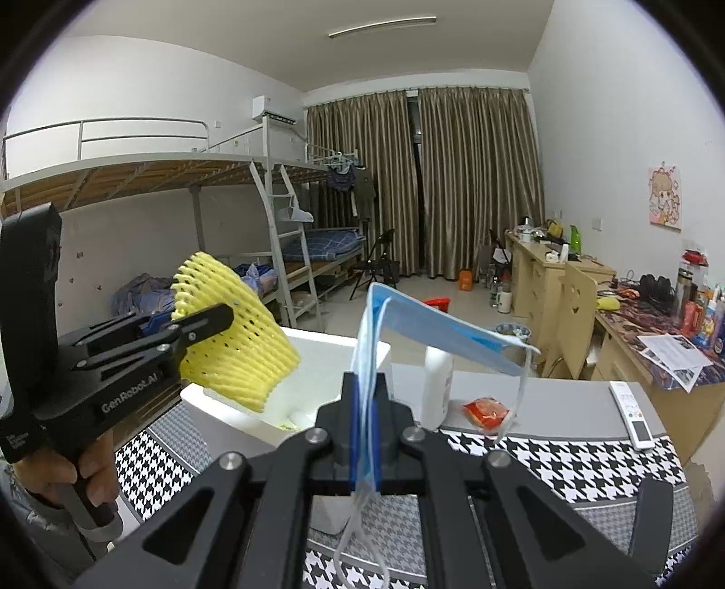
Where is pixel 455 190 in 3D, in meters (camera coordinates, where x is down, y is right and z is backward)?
(-1.543, 1.209, -3.269)

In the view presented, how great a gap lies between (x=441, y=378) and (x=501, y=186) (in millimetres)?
3603

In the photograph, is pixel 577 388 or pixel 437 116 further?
pixel 437 116

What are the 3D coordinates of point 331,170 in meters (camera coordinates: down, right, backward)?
(-1.519, -0.352, -2.766)

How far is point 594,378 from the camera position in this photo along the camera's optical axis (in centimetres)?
72.5

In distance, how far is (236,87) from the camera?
2.273 meters

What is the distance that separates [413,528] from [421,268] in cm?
397.4

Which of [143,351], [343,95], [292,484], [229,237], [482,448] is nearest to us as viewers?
[292,484]

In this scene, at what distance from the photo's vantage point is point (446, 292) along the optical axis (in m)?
3.224

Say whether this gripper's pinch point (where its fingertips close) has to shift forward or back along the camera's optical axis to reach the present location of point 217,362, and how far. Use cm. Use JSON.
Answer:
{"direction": "forward", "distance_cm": 3.3}

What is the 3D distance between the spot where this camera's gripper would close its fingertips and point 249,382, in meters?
0.084

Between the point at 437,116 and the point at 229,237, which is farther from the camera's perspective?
the point at 437,116

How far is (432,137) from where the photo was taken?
10.224 feet

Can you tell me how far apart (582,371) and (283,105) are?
4408 millimetres

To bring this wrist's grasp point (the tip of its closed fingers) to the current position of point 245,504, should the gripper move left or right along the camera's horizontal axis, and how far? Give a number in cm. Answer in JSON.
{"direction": "left", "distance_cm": 3.4}

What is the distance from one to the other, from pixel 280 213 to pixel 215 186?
1081 mm

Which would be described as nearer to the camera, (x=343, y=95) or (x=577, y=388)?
(x=577, y=388)

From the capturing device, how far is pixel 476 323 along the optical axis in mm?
2372

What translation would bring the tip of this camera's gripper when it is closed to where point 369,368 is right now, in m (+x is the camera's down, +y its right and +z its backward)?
(-0.013, 0.001, 0.021)

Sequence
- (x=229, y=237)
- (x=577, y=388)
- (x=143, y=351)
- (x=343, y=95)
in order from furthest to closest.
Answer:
(x=343, y=95) > (x=229, y=237) > (x=577, y=388) > (x=143, y=351)

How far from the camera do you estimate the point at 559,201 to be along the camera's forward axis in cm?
230.4

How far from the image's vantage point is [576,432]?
314mm

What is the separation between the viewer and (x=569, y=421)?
1.113 feet

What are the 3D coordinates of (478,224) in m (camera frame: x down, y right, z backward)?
(-1.116, 1.527, -3.337)

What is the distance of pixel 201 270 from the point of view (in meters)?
0.169

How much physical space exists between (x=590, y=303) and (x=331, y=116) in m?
4.160

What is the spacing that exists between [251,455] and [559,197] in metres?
3.338
